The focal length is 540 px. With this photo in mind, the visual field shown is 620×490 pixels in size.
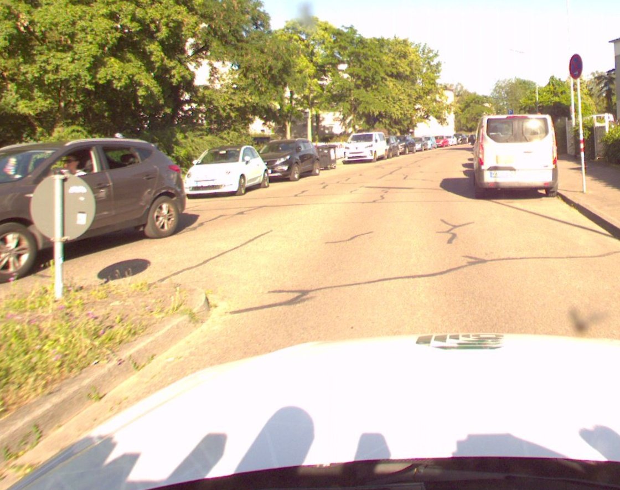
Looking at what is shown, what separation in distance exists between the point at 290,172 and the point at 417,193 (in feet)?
26.4

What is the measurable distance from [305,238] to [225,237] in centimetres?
142

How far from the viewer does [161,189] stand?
977 cm

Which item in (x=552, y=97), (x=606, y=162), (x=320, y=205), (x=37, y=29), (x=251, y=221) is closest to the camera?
(x=251, y=221)

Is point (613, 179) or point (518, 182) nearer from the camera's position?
point (518, 182)

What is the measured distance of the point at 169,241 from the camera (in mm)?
9569

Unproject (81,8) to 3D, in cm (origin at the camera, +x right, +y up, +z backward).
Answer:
(-654, 686, -1687)

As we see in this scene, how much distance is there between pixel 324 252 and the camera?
7.59 metres

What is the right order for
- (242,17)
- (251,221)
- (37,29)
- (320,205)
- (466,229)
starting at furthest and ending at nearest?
(242,17)
(37,29)
(320,205)
(251,221)
(466,229)

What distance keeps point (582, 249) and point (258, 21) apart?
27.5 meters

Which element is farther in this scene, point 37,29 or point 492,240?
point 37,29

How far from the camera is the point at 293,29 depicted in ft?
204

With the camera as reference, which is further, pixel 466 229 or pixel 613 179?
pixel 613 179

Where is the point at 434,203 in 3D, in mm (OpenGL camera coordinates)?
(2674, 827, -11579)

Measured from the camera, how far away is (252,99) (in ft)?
83.9

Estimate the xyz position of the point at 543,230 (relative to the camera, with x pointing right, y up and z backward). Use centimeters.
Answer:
(355, 13, -786)

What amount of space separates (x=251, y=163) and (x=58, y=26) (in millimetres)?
6237

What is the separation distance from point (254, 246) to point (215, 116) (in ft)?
59.2

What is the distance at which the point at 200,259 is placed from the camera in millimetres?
7711

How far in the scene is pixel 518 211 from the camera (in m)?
9.87

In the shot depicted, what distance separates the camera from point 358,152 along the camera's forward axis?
32522 mm

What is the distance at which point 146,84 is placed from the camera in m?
18.2

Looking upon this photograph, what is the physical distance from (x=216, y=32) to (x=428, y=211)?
2041cm
